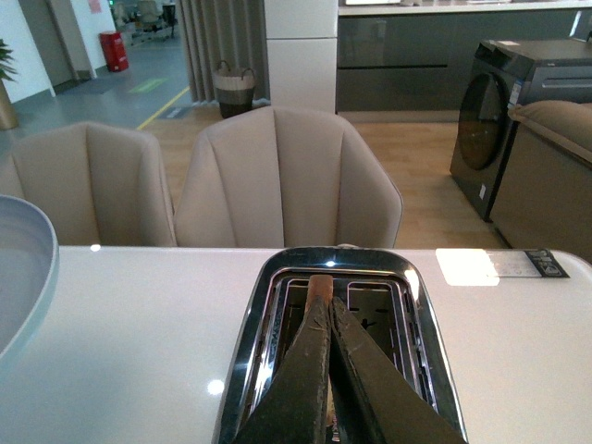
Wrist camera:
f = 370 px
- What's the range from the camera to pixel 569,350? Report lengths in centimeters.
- About 50.1 centimetres
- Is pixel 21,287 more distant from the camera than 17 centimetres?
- Yes
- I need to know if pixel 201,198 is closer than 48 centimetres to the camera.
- No
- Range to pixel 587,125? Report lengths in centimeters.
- About 134.0 centimetres
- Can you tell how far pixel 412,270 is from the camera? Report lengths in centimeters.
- About 34.0 centimetres
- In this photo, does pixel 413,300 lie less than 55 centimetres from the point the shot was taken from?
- Yes
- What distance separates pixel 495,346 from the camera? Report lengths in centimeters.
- About 50.9 centimetres
